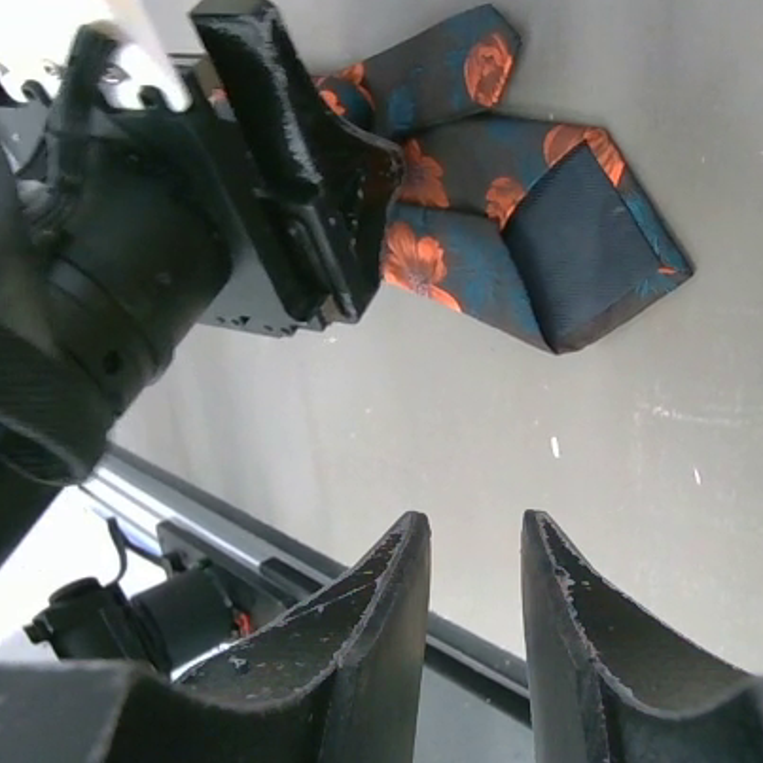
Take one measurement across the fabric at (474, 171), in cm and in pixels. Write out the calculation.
Real size ≈ 13.3 cm
Endpoints: (396, 47), (584, 345)
Size in the image = √((584 − 396)² + (345 − 47)²) = 352 px
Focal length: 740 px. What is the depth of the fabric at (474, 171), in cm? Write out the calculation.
Distance from the camera = focal length × real size / size in the image = 740 × 13.3 / 352 = 28.0 cm
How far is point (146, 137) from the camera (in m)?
0.187
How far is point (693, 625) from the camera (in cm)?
28.0
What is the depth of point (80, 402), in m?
0.167
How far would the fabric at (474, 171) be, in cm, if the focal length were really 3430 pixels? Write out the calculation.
Distance from the camera = focal length × real size / size in the image = 3430 × 13.3 / 352 = 129.6 cm
